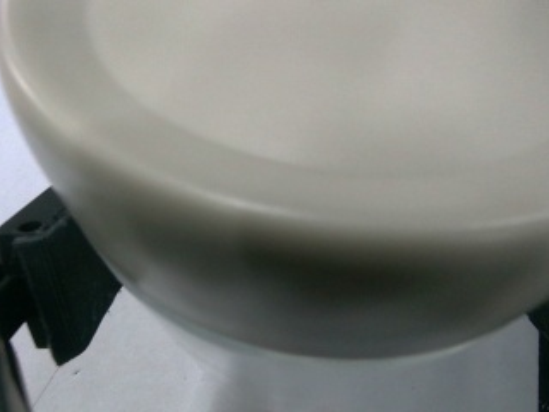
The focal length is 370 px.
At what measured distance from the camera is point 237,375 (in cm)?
16.4

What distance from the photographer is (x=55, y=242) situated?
0.071m

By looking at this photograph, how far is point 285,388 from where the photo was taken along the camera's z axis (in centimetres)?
16.1

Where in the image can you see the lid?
[330,342]

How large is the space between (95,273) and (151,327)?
0.104 meters

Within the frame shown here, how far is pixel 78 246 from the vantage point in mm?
77

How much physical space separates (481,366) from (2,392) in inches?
7.28

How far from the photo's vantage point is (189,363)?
0.550 feet

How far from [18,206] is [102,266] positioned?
0.530 ft

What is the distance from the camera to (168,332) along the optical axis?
0.552 feet

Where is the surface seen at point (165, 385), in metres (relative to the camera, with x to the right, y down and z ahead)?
(-0.048, 0.078, 0.163)

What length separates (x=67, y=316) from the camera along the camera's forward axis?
7.4 centimetres

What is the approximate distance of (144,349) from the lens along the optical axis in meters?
0.170

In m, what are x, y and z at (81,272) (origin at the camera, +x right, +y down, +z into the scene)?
(-0.040, 0.014, 0.078)

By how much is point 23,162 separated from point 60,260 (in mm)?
191
